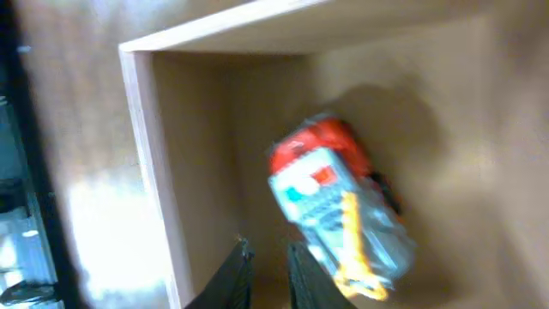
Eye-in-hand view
At what distance from the camera does the spot at (105, 108) appear? [cm] Approximately 28.0 cm
In this image, which is closer: the spot at (402, 286) or the truck seen at (338, 210)? The truck seen at (338, 210)
Estimate how far from the lens the spot at (479, 93) is. [cm] Approximately 18.0 cm
Find the distance between the truck seen at (338, 210) and the spot at (375, 89). [cm] Approximately 9.9 cm
From this vantage point, how far off is the spot at (499, 289)? [cm] Approximately 19.3 cm
Say the depth of the spot at (78, 154). [cm] Approximately 30.1 cm
